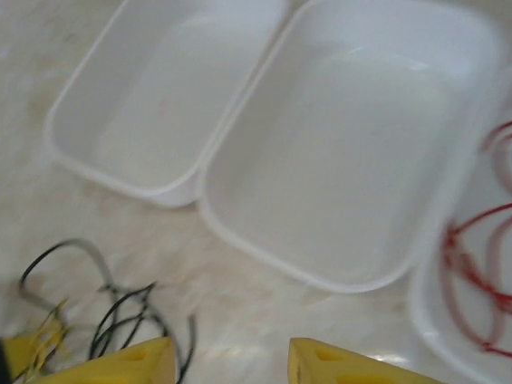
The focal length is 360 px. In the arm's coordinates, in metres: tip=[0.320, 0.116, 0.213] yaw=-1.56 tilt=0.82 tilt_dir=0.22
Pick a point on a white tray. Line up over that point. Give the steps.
White tray: pixel (333, 165)
Where the gripper would land: (286, 352)
Error right in the image ≈ 0.050 m
Error up in the image ≈ 0.156 m
Image right, in the arm's axes = (cos(yaw), sin(yaw)) = (cos(-1.56), sin(-1.56)) = (0.011, -1.000)
Image up, in the arm's axes = (-sin(yaw), cos(yaw)) = (1.000, 0.011)
Move = error right × image right + error up × image up = 0.050 × (0.011, -1.000) + 0.156 × (1.000, 0.011) = (0.157, -0.048) m
New position = tip + move = (0.320, 0.116) + (0.157, -0.048) = (0.477, 0.068) m
Distance to move = √(0.157² + (-0.048)²) = 0.164 m
Lined up before moving (within 0.02 m)? 0.164 ≥ 0.02, so no
